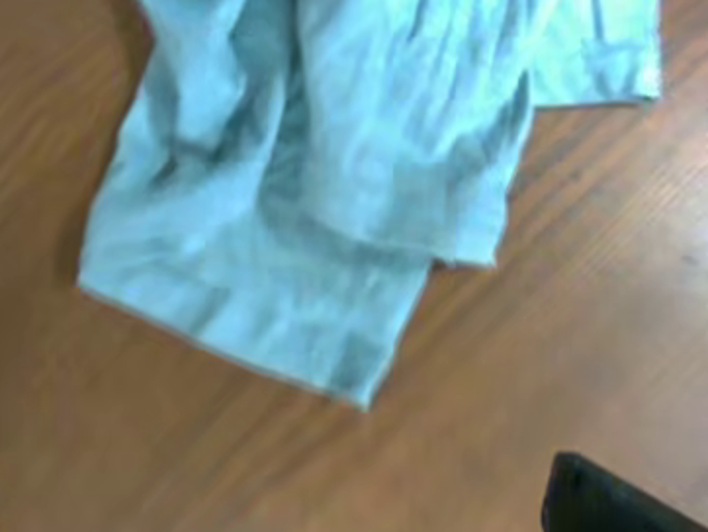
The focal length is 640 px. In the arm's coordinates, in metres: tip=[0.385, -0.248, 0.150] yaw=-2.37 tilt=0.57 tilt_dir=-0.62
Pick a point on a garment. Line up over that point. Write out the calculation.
Garment: pixel (325, 167)
Where the gripper would land: (311, 394)
Offset right in the picture ≈ 0.006 m
Offset up in the picture ≈ 0.086 m
Picture right, in the arm's axes = (cos(yaw), sin(yaw)) = (cos(-2.37), sin(-2.37)) = (-0.717, -0.697)
Picture up, in the arm's axes = (-sin(yaw), cos(yaw)) = (0.697, -0.717)
Move = offset right × picture right + offset up × picture up = 0.006 × (-0.717, -0.697) + 0.086 × (0.697, -0.717) = (0.056, -0.066) m
New position = tip + move = (0.385, -0.248) + (0.056, -0.066) = (0.441, -0.314) m
Length of the move = √(0.056² + (-0.066)²) = 0.087 m
Lined up before the move (within 0.02 m)? 0.087 ≥ 0.02, so no
